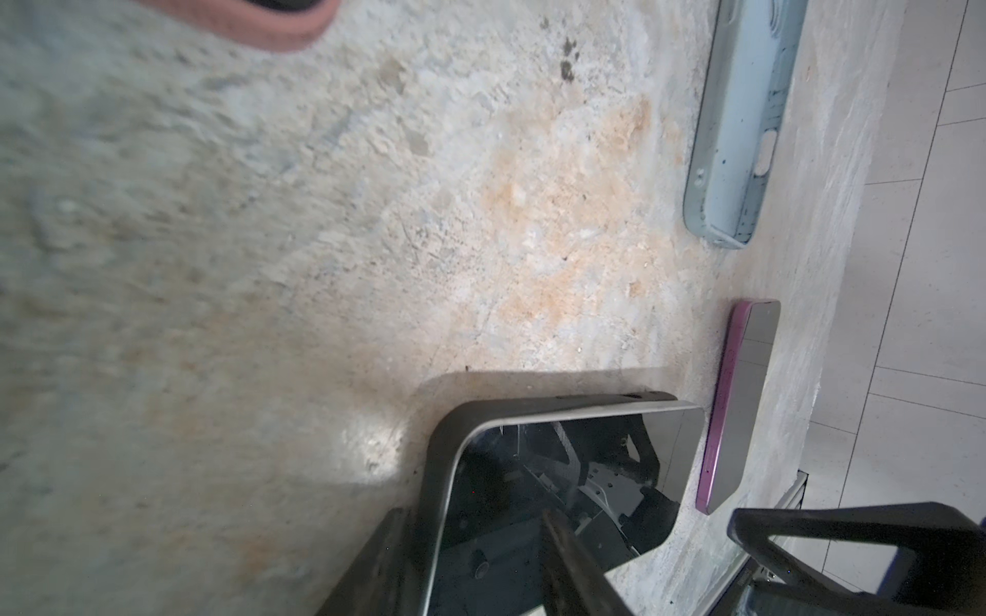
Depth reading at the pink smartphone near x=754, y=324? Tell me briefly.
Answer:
Seen from the camera, the pink smartphone near x=754, y=324 lies at a depth of 9.1 inches.
